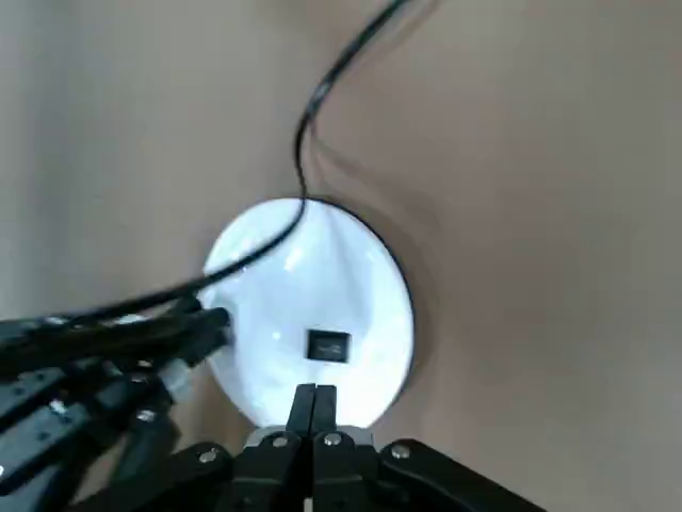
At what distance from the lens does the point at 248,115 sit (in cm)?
25.6

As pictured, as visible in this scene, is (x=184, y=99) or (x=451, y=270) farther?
(x=184, y=99)

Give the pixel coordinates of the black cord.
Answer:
(299, 147)

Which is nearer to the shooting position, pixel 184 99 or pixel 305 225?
pixel 305 225

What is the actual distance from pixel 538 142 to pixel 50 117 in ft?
1.149

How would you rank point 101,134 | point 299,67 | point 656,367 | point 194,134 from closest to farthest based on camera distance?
point 656,367, point 299,67, point 194,134, point 101,134

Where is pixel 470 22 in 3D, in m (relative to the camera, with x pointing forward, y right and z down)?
(0.207, 0.065, -0.118)

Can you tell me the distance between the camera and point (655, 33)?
0.180 meters

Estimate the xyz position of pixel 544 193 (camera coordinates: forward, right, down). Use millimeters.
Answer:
(199, 98, -31)

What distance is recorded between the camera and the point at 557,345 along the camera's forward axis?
0.200m

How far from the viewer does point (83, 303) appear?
318mm

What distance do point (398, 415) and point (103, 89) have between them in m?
0.303

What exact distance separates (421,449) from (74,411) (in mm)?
149

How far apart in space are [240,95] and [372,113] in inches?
3.49

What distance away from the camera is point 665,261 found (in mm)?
183

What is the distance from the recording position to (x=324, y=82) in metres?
0.236

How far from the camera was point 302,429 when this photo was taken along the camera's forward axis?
4.67 inches

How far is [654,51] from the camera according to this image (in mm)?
180
